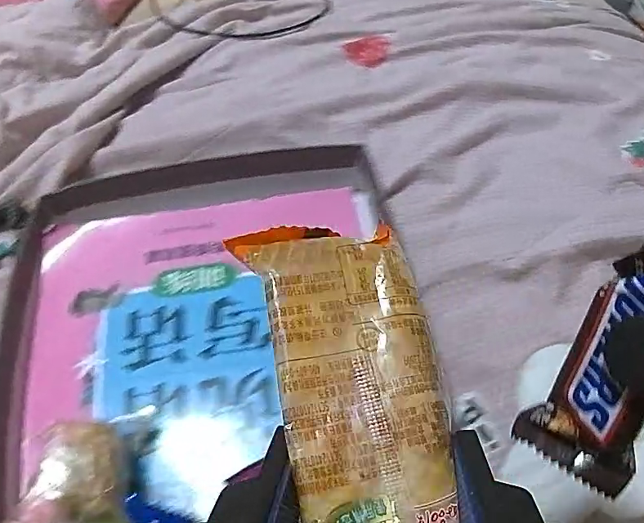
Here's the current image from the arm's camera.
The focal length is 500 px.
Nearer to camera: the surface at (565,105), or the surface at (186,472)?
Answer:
surface at (186,472)
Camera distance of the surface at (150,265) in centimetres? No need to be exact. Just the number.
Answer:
30
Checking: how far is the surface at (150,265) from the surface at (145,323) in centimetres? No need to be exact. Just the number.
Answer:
4
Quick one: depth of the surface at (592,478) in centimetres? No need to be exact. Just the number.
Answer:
12
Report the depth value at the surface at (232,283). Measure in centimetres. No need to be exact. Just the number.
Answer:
29
